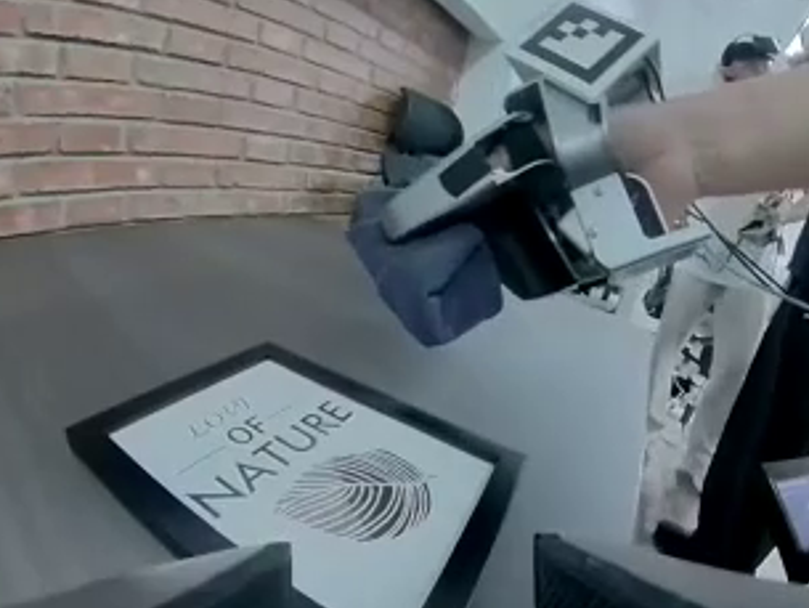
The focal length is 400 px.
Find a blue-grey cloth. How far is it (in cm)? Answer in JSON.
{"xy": [438, 280], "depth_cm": 23.1}
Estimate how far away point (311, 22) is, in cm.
71.9
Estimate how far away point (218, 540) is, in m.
0.147
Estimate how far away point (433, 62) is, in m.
1.101
